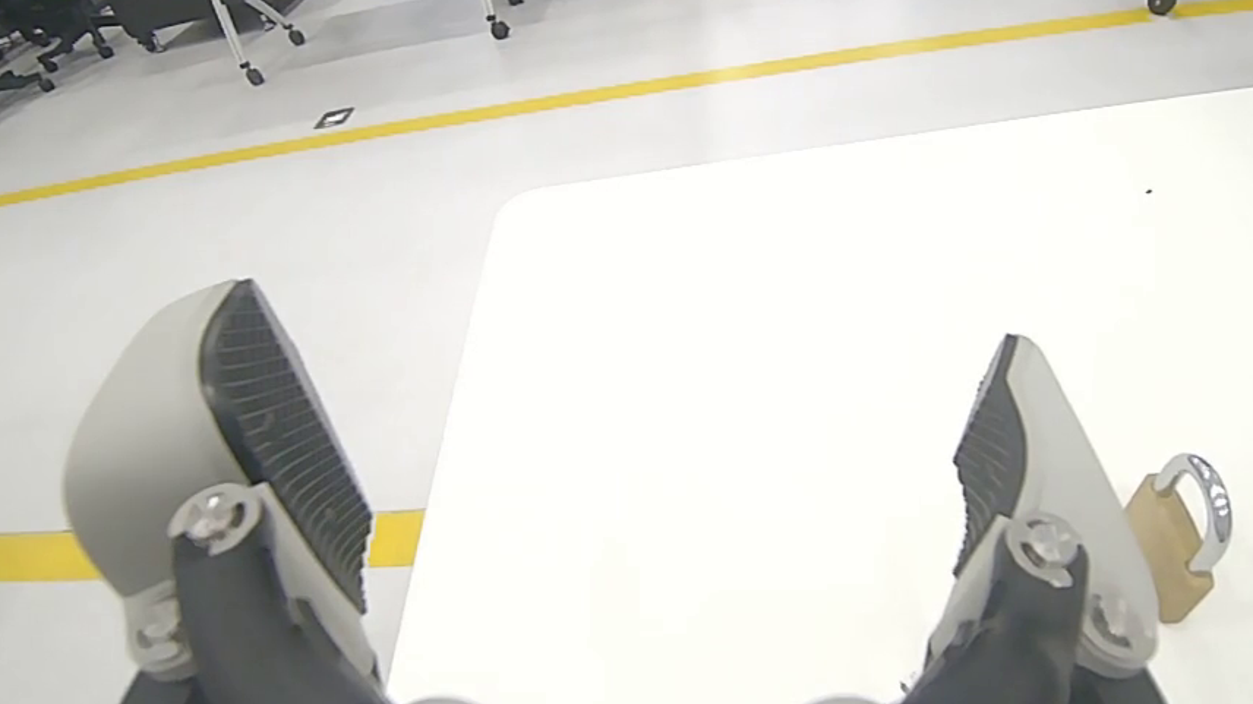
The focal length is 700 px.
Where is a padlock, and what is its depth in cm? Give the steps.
Pixel: (1164, 532)
Edge pixels: (1164, 467), (1206, 594)
Span in the image = √((1206 - 1164)² + (594 - 467)²) = 134 px
Physical span ≈ 4.5 cm
Distance = focal length · physical span / span in the image = 700 · 4.5 / 134 = 23.5 cm
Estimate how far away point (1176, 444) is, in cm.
29.8
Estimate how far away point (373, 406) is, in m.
1.389
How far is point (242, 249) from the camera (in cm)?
185.8
